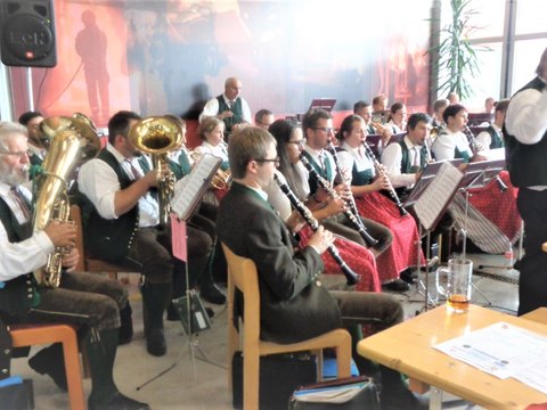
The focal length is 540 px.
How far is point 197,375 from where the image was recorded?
298cm

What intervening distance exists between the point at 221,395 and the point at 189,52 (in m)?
5.73

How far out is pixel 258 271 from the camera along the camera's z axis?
2.13 m

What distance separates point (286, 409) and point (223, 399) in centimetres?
49

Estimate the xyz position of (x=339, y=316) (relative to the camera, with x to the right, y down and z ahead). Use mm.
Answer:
(282, 478, 2317)

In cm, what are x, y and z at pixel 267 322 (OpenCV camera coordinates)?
(-3, 49, 223)

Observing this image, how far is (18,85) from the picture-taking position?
19.7 feet

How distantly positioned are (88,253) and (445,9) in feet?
31.2

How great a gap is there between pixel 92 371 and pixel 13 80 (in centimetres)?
455

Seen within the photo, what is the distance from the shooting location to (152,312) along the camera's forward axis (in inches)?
129

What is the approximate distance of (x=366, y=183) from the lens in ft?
13.8

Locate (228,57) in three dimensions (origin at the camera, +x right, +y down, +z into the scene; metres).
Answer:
(-0.67, -2.18, 7.96)

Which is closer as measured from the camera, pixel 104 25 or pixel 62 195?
pixel 62 195

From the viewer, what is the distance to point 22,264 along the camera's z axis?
2.09 metres

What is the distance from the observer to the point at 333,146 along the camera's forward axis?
4239mm

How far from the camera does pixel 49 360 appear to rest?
2.73m

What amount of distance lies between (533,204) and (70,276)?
2.56 metres

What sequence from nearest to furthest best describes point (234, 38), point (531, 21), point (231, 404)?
1. point (231, 404)
2. point (234, 38)
3. point (531, 21)

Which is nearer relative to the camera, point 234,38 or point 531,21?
point 234,38

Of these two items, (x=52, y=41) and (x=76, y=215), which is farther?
(x=52, y=41)

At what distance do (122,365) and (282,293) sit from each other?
143 cm

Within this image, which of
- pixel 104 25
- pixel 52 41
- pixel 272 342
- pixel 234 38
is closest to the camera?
pixel 272 342

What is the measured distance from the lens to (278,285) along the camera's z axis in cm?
212
